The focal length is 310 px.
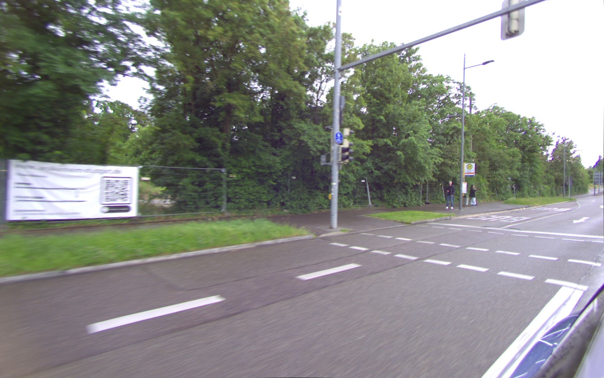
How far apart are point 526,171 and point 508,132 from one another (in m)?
6.13

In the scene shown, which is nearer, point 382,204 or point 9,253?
point 9,253

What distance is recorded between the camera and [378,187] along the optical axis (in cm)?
2255

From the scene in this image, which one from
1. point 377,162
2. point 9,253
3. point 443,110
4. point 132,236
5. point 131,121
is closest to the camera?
point 9,253

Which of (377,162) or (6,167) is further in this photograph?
(377,162)

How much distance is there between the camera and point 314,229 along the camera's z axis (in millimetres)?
10942

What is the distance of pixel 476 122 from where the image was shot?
3308cm

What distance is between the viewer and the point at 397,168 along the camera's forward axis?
2060 centimetres

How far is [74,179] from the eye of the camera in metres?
10.1

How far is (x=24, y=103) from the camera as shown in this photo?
26.7 feet

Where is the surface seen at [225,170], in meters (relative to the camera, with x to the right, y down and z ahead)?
(-3.18, -0.62, 13.68)

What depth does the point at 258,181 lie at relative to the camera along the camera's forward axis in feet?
48.9

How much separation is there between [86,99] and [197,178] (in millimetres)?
4653

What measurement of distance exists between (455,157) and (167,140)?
75.4 ft

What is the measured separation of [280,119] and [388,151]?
10.2m

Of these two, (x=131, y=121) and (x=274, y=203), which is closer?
(x=131, y=121)

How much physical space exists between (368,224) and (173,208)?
7999 millimetres

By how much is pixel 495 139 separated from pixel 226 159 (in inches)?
1496

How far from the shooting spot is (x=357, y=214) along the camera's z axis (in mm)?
15798

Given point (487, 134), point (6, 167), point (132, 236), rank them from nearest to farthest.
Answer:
1. point (132, 236)
2. point (6, 167)
3. point (487, 134)

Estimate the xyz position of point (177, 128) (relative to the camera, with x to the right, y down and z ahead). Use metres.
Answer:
(-5.04, -2.30, 13.12)

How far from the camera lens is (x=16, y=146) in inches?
374

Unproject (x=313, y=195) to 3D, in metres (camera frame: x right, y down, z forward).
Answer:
(0.87, 0.54, 17.00)
